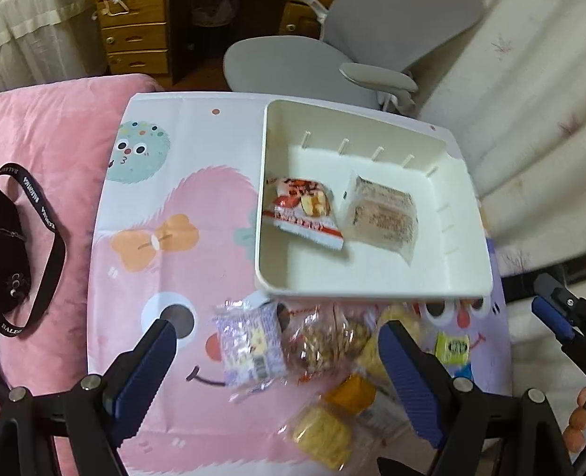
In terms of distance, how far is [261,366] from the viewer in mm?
280

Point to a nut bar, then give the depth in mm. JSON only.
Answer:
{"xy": [325, 339], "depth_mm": 304}

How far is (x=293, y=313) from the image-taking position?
1.119ft

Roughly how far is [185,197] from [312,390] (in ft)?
0.964

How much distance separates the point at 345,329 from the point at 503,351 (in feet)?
1.173

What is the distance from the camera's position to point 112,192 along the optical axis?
0.343 metres

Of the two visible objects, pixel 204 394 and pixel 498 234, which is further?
pixel 498 234

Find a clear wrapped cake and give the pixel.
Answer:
(384, 216)

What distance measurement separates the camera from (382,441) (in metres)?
0.304

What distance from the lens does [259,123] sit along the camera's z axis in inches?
17.34

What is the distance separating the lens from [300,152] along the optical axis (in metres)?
0.430

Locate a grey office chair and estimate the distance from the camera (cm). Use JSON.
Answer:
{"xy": [323, 45], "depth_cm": 89.9}

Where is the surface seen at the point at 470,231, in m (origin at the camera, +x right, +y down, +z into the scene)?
(0.265, -0.011, 0.377)

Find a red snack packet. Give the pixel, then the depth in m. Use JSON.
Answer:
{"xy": [305, 211], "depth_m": 0.323}

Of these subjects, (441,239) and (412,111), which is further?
(412,111)

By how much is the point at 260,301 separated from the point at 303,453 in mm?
200

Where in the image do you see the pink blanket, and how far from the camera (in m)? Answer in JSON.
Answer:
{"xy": [40, 126], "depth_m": 0.470}

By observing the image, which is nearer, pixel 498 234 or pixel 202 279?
pixel 202 279

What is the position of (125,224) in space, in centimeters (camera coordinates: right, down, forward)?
(-21.6, -1.9, 33.3)

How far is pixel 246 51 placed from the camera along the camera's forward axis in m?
0.809

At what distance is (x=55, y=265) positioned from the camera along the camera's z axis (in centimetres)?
38.0

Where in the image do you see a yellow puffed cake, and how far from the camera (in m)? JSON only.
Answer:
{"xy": [323, 431], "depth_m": 0.270}

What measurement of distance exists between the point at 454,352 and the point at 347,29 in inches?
37.87
